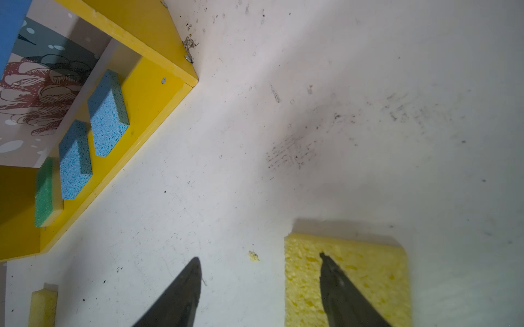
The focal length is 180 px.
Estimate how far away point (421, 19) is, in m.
0.129
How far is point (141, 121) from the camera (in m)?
0.263
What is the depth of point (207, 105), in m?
0.221
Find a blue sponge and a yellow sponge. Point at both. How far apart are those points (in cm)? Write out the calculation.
Blue sponge: pixel (110, 121), depth ≈ 28.0 cm
Yellow sponge: pixel (42, 310), depth ≈ 33.3 cm
Difference across the image ≈ 35.2 cm
Depth difference = 33.3 − 28.0 = 5.3 cm
Total distance = √(difference across the image² + depth difference²) = √(35.2² + 5.3²) = 35.6 cm
